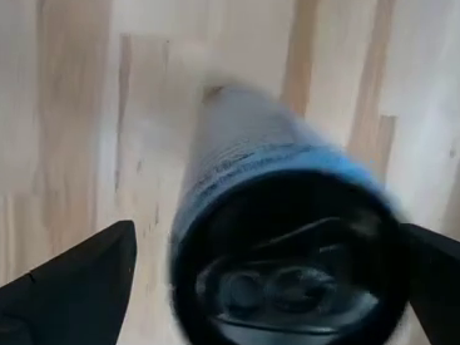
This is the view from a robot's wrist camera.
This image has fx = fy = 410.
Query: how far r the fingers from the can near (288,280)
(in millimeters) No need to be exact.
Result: 20 mm
